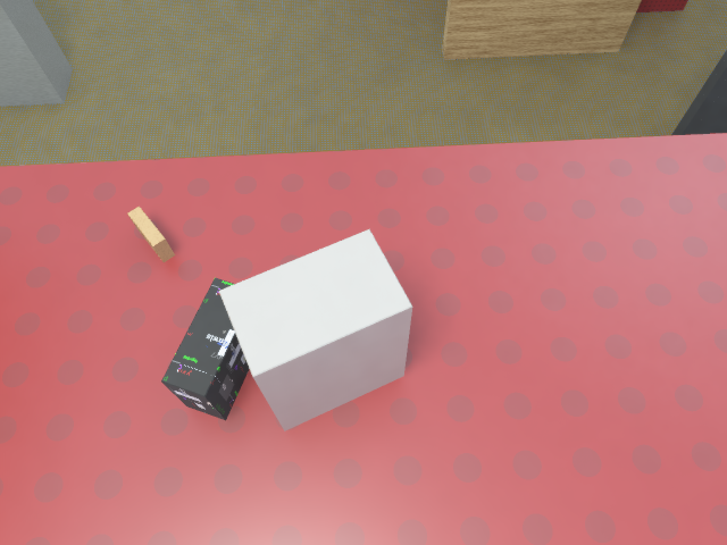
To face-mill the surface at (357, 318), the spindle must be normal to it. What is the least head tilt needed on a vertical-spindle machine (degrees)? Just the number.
0
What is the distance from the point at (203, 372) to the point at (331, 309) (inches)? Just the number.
5.4
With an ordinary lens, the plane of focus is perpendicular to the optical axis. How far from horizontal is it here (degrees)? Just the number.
28
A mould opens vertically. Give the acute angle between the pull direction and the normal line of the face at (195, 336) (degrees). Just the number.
0
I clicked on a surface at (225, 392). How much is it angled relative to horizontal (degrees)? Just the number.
90
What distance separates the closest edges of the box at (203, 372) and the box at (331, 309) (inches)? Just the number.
0.2
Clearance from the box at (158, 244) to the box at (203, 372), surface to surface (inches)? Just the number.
3.7
